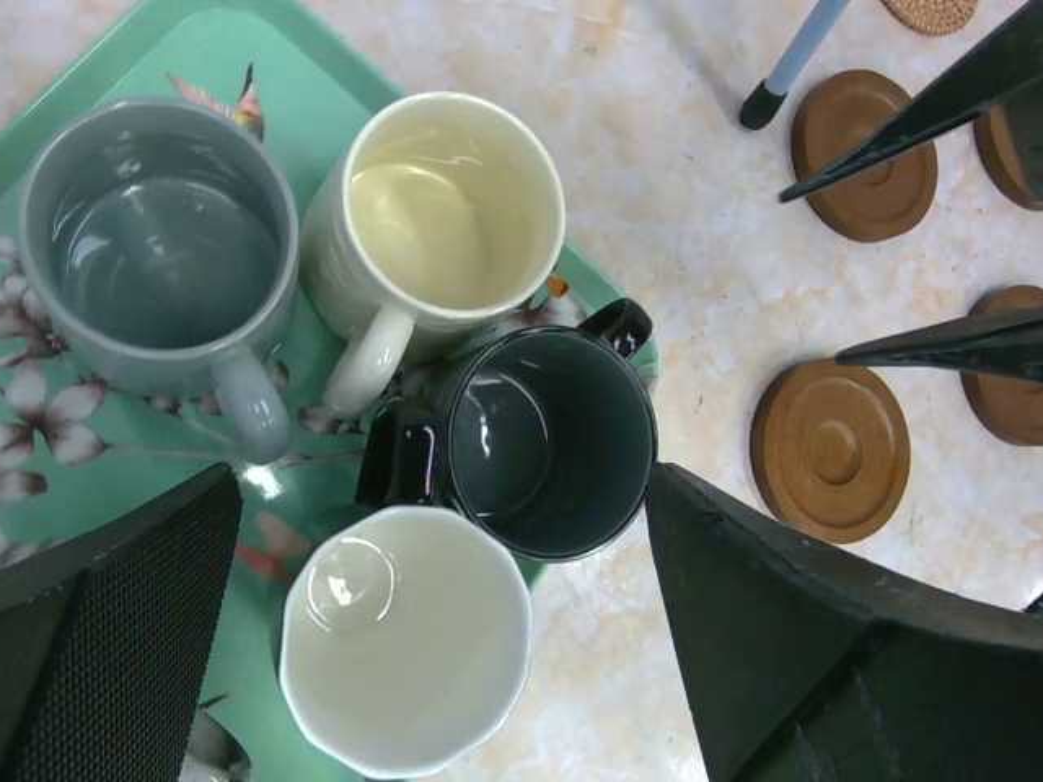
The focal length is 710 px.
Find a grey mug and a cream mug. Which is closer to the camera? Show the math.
Grey mug: pixel (158, 204), depth ≈ 30.9 cm
Cream mug: pixel (432, 232), depth ≈ 35.1 cm
Compare the depths: 30.9 < 35.1
Closer to the camera: grey mug
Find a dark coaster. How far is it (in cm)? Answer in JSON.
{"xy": [830, 439], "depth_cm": 41.4}
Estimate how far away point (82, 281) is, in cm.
29.7
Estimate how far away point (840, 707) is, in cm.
7.6
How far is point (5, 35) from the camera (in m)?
0.31
